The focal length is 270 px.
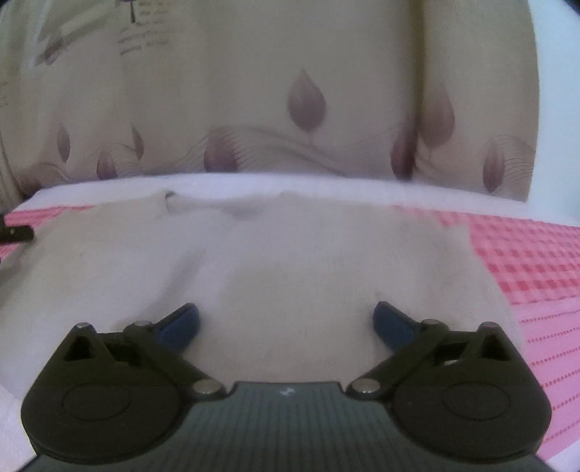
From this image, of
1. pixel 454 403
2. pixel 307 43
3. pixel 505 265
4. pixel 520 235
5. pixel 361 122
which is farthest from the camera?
pixel 361 122

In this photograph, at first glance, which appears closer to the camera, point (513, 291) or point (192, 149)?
point (513, 291)

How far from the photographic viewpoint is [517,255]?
8.66 inches

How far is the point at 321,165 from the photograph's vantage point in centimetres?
38.6

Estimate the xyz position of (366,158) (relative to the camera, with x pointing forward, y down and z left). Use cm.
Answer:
(36.8, -12.4, -11.0)

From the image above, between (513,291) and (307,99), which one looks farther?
(307,99)

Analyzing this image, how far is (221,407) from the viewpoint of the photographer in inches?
1.98

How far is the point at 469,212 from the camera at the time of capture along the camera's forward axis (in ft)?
0.973

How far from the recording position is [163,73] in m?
0.305

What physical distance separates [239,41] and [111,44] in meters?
0.235

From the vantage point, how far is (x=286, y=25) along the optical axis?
0.893 feet

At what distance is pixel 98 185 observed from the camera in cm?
40.5

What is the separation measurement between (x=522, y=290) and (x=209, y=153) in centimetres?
43.9

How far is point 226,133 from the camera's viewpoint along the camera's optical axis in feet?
1.220

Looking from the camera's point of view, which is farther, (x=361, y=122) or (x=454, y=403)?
(x=361, y=122)

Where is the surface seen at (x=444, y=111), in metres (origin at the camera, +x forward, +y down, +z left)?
(0.273, -0.168, -0.196)

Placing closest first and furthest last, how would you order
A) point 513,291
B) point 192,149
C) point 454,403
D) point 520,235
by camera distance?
1. point 454,403
2. point 513,291
3. point 520,235
4. point 192,149

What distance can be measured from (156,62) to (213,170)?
0.198 m

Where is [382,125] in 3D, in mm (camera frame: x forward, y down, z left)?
(338, -165, -128)

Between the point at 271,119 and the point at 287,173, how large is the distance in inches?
3.31

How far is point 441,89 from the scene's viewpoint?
0.843 feet

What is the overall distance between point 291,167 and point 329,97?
0.119 meters

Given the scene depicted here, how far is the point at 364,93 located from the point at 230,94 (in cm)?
18.5
